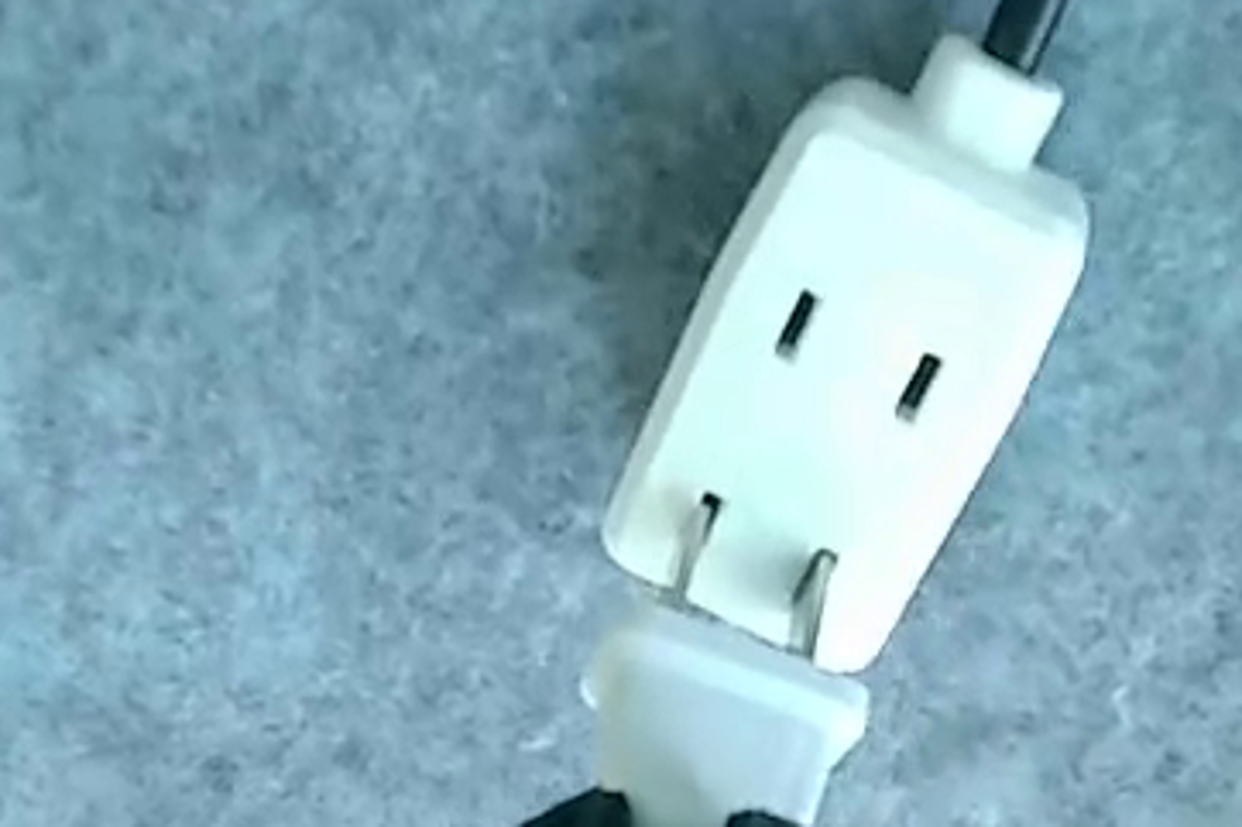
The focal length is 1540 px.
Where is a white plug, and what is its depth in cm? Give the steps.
Location: (897, 272)
Edge pixels: (724, 620), (1002, 65)
Size in the image = sqrt((1002 - 724)^2 + (620 - 65)^2) = 621 px
True size ≈ 5.3 cm
Distance = focal length * true size / size in the image = 1540 * 5.3 / 621 = 13.1 cm
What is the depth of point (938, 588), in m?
0.167
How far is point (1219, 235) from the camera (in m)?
0.149
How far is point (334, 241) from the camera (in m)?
0.152
